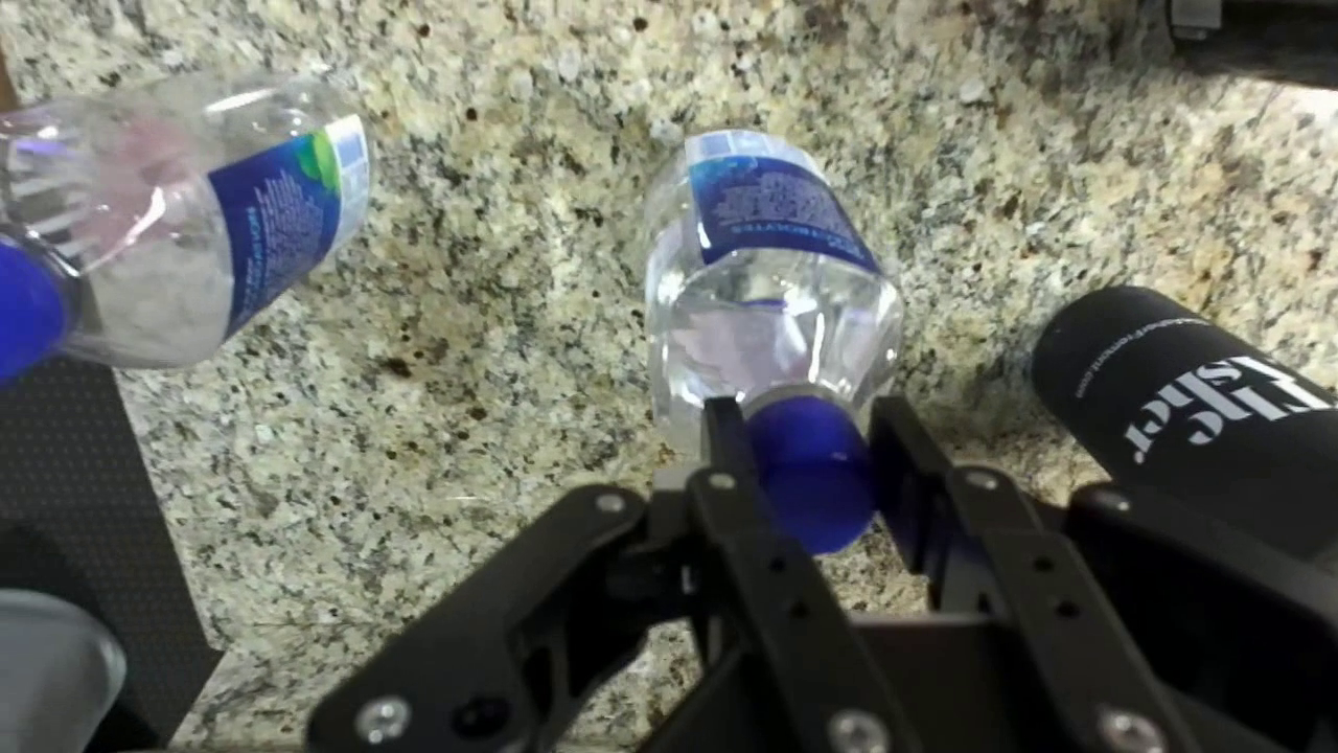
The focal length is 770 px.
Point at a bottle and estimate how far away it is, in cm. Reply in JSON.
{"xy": [774, 299], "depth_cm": 18.7}
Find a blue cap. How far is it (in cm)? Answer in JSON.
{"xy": [810, 451], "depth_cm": 15.7}
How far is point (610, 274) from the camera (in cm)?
33.6
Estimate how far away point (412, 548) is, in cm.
39.9
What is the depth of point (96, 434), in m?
1.332
